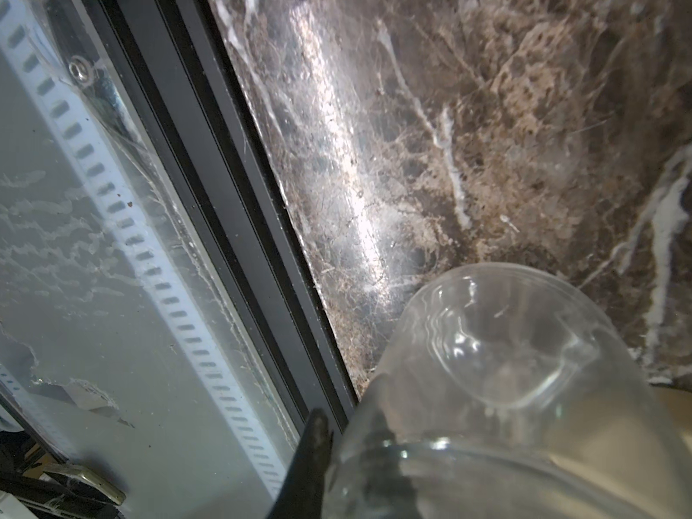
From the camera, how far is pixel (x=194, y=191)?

16.2 cm

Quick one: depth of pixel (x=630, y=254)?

11.3 cm

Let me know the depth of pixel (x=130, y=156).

16.2 cm

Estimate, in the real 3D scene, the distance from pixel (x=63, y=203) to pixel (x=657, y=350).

34.0 cm

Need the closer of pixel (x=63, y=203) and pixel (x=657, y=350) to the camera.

pixel (x=657, y=350)

